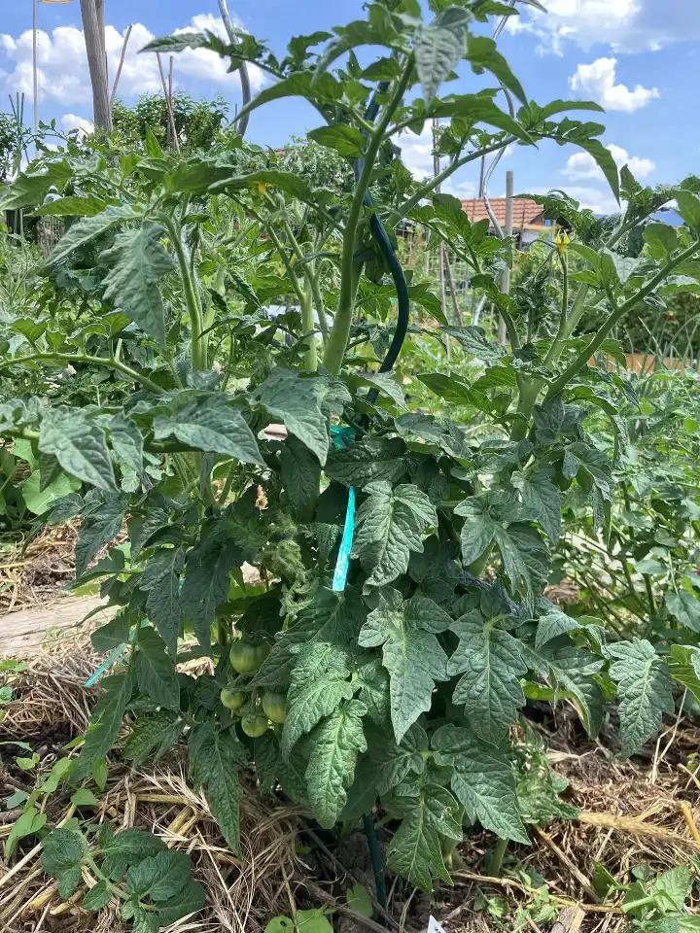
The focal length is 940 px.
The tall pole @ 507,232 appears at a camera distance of 441.1 cm.
